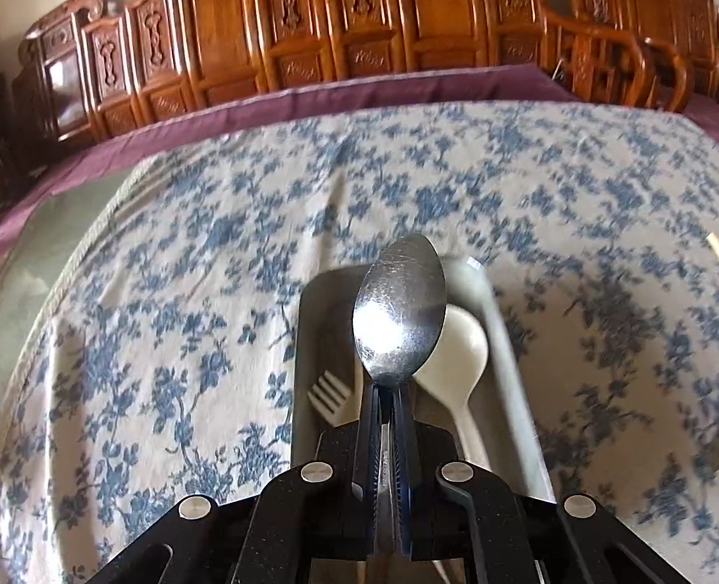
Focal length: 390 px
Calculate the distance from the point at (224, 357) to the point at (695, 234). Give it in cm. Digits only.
48.9
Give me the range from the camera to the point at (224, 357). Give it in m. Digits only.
0.295
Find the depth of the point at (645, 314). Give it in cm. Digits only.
26.0
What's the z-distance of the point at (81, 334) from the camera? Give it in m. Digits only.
0.336
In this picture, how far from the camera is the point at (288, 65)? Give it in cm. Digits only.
107.8
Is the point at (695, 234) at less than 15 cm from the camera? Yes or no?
No.
